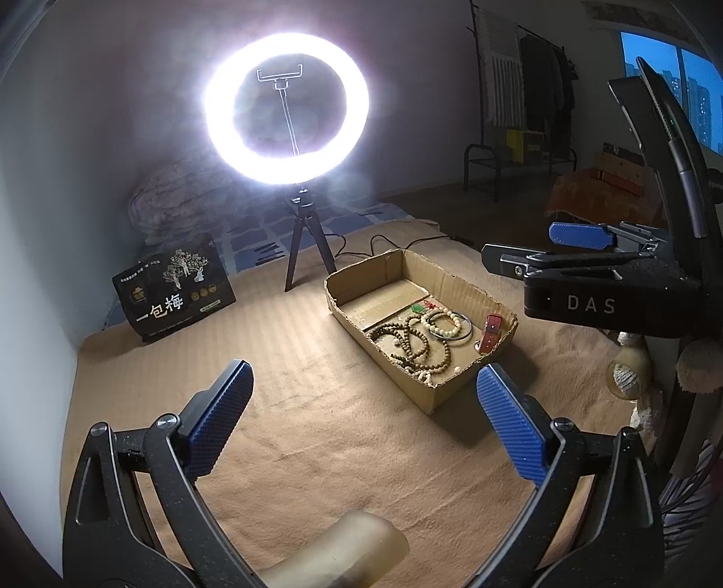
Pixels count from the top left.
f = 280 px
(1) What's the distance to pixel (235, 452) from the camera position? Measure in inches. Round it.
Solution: approximately 11in
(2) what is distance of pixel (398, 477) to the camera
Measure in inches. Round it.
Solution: approximately 9in
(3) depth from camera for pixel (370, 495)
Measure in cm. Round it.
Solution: approximately 22cm
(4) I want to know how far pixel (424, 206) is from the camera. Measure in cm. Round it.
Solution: approximately 174cm
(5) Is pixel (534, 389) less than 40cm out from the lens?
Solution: yes
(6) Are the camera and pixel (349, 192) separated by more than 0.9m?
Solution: yes
